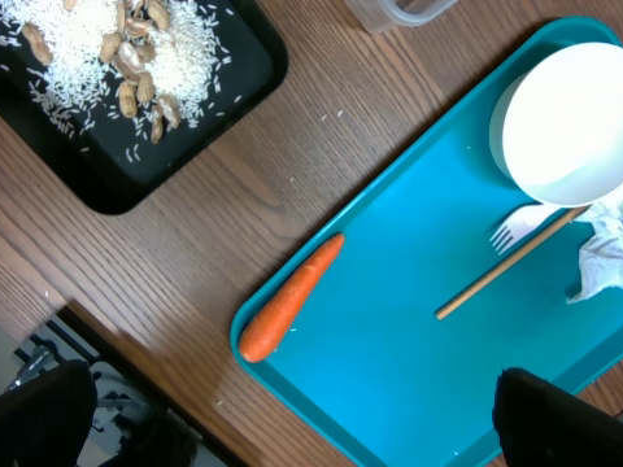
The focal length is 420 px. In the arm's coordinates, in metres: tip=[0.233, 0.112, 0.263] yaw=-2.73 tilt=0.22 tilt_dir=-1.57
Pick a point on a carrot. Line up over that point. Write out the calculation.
Carrot: at (266, 330)
Where the gripper would land: (268, 194)
Gap right in the image ≈ -0.003 m
Gap up in the image ≈ -0.112 m
Image right, in the arm's axes = (cos(yaw), sin(yaw)) = (cos(-2.73), sin(-2.73)) = (-0.916, -0.400)
Image up, in the arm's axes = (-sin(yaw), cos(yaw)) = (0.400, -0.916)
Move = gap right × image right + gap up × image up = -0.003 × (-0.916, -0.400) + (-0.112) × (0.400, -0.916) = (-0.042, 0.104) m
Target = tip + move = (0.233, 0.112) + (-0.042, 0.104) = (0.191, 0.216) m
Length of the move = √((-0.042)² + 0.104²) = 0.112 m
Lined up to begin with (within 0.02 m)? 0.112 ≥ 0.02, so no
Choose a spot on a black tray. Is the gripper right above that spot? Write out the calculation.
Black tray: at (108, 180)
Where the gripper would land: (268, 194)
Gap right in the image ≈ -0.130 m
Gap up in the image ≈ 0.012 m
Image right, in the arm's axes = (cos(yaw), sin(yaw)) = (cos(-2.73), sin(-2.73)) = (-0.916, -0.400)
Image up, in the arm's axes = (-sin(yaw), cos(yaw)) = (0.400, -0.916)
Move = gap right × image right + gap up × image up = -0.130 × (-0.916, -0.400) + 0.012 × (0.400, -0.916) = (0.124, 0.041) m
Target = tip + move = (0.233, 0.112) + (0.124, 0.041) = (0.357, 0.153) m
Length of the move = √(0.124² + 0.041²) = 0.131 m
Lined up (within 0.02 m)? 0.131 ≥ 0.02, so no
